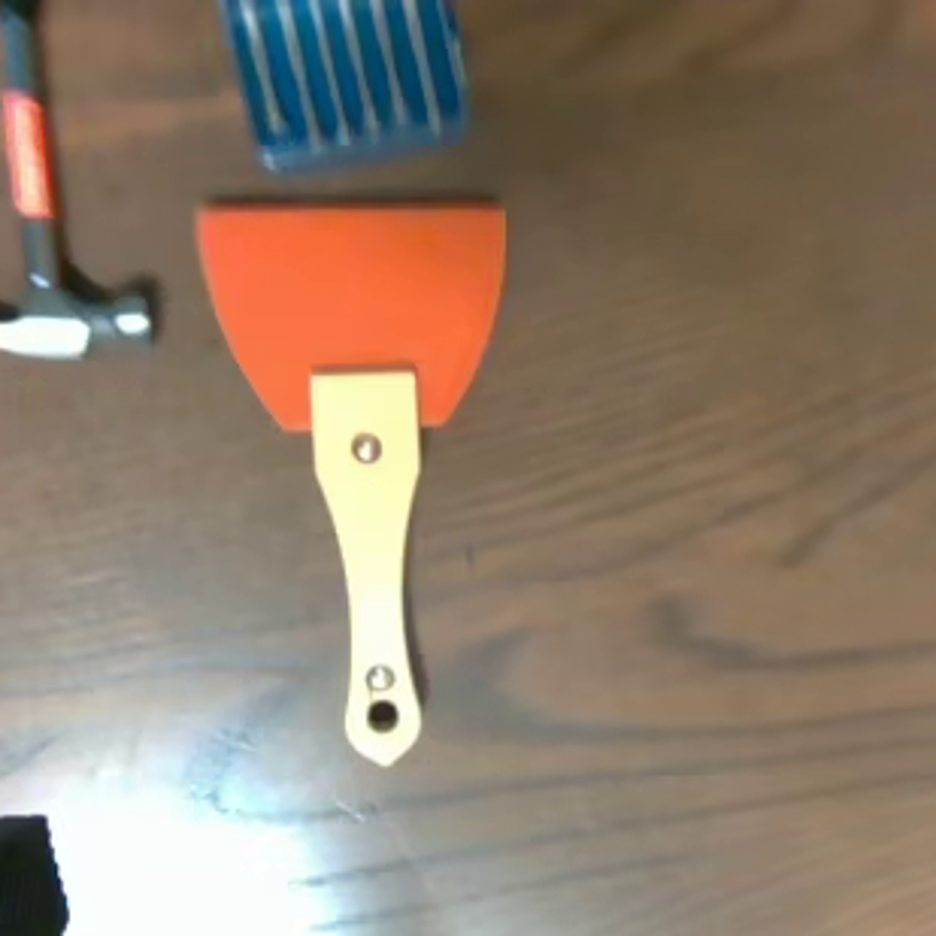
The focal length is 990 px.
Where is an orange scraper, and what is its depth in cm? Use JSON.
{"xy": [352, 286], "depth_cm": 31.3}
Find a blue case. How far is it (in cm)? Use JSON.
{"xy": [352, 62], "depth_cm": 31.3}
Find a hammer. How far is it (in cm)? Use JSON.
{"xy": [62, 316], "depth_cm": 30.0}
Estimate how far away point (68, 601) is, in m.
0.318
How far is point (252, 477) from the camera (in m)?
0.325
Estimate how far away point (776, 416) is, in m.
0.354
